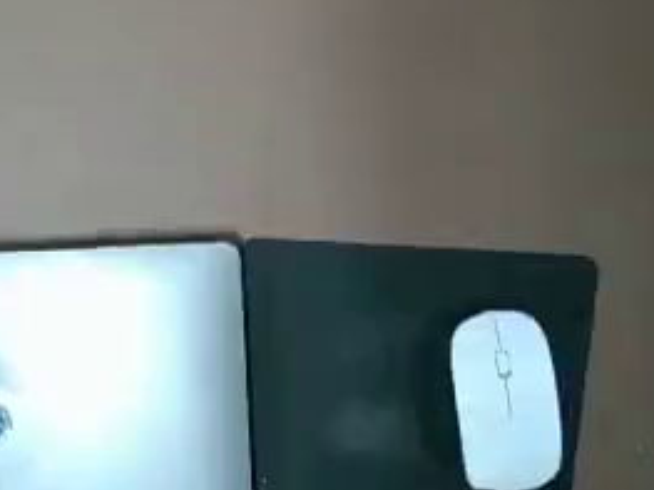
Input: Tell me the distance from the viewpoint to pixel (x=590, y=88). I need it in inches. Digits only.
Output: 21.9
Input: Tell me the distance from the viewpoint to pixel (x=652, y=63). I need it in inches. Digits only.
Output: 21.9
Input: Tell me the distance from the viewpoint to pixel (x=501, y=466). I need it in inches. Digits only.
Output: 22.8
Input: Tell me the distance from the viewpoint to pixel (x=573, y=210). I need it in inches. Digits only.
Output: 22.5
